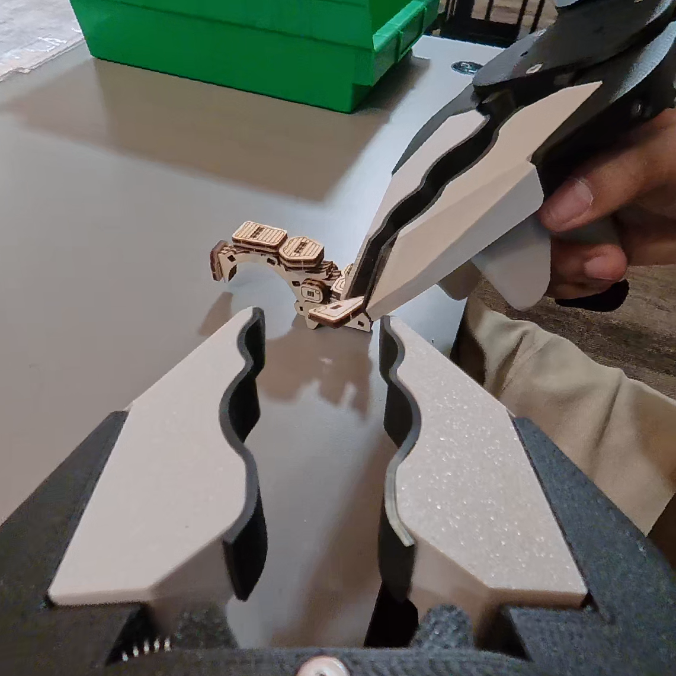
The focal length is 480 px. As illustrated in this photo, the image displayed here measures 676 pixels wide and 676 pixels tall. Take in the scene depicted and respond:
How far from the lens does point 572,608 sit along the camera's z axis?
0.061 metres

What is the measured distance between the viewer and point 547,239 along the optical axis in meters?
0.178

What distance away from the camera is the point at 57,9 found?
553mm

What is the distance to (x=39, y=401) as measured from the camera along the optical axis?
20.3cm

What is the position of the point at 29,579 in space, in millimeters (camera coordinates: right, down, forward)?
(-42, 33, 62)

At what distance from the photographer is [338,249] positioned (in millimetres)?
284

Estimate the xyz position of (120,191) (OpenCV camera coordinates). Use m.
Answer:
(-0.142, -0.095, 0.315)

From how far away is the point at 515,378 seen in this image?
29.9 centimetres

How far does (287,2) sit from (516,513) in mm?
399

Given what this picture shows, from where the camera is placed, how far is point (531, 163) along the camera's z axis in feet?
0.477

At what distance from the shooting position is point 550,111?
159 millimetres

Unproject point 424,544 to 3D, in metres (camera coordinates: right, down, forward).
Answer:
(0.013, 0.030, 0.068)

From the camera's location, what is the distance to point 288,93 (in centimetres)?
41.4
